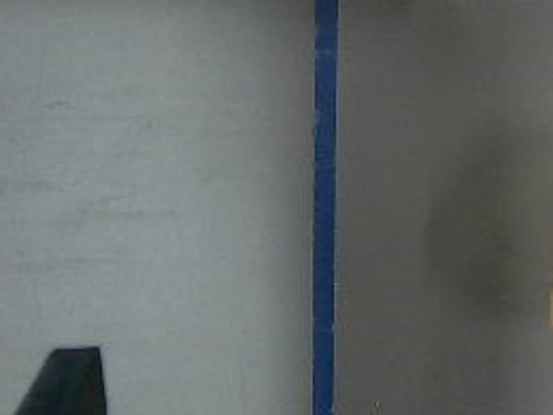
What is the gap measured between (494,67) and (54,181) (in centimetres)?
20.3

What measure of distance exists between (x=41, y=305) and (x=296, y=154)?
0.136 m

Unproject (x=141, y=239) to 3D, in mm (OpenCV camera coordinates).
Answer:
(-61, 14, 457)

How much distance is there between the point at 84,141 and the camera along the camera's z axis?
0.446 m

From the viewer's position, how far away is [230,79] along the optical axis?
1.434 ft

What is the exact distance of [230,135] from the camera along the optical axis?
0.444m

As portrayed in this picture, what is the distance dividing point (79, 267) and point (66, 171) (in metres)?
0.045

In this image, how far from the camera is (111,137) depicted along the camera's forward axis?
1.461ft

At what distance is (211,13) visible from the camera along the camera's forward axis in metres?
0.430

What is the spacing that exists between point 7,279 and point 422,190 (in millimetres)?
192

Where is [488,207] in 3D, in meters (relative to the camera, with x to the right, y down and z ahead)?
(0.096, 0.000, 0.450)

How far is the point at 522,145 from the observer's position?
442 mm

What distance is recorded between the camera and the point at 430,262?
0.458m

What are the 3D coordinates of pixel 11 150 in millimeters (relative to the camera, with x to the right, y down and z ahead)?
(-117, -26, 448)

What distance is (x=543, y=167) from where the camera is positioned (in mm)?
444

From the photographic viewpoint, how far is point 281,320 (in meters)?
0.466

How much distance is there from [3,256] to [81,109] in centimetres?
7.7

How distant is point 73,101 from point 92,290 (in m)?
0.088
